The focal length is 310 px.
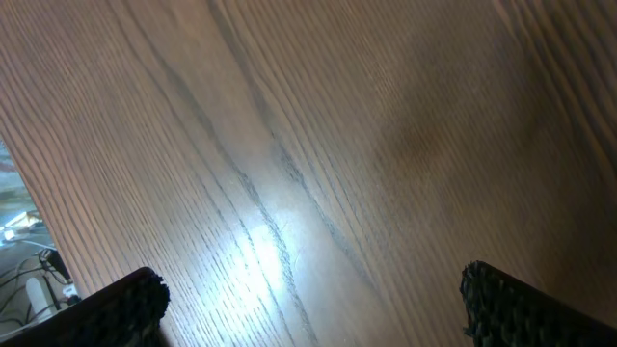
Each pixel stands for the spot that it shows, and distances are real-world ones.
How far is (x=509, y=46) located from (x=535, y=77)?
0.029m

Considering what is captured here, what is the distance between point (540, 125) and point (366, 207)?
0.140m

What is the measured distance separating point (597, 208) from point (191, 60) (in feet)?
1.112

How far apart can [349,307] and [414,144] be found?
143mm

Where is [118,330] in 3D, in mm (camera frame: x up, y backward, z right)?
(-39, -77, -48)

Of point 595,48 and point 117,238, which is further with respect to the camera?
point 117,238

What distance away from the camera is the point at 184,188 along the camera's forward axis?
28.2cm

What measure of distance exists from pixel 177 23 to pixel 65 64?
0.126m

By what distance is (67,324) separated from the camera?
6.1 cm

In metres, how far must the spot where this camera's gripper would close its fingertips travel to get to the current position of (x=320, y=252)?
0.169

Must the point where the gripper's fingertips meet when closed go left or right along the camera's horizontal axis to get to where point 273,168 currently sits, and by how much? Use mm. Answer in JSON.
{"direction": "left", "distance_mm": 31}

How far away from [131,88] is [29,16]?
0.136 m

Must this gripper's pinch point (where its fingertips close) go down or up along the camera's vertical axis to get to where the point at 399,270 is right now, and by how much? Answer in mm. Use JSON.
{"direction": "down", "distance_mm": 43}

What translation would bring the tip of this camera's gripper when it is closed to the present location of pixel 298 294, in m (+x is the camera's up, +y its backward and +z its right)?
(-0.069, -0.170, -0.010)

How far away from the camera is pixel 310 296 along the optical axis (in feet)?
0.865

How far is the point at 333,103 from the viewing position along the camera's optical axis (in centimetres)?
25.4

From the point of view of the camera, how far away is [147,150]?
28.7cm

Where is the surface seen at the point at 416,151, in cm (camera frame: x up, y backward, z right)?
(1.7, -24.3, 8.2)

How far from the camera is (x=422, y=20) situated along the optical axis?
0.238 metres

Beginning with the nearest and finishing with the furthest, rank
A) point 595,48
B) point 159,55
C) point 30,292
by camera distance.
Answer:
point 595,48 < point 159,55 < point 30,292

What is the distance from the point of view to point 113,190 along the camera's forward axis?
29.6 centimetres

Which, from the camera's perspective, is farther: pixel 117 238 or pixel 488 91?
pixel 117 238

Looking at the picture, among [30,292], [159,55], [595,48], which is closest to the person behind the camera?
[595,48]

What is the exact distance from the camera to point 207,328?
0.282 meters

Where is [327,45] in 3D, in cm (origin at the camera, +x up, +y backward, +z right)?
(10.4, -25.3, 1.3)

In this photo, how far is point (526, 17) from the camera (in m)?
0.224

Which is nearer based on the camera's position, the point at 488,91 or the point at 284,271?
the point at 488,91
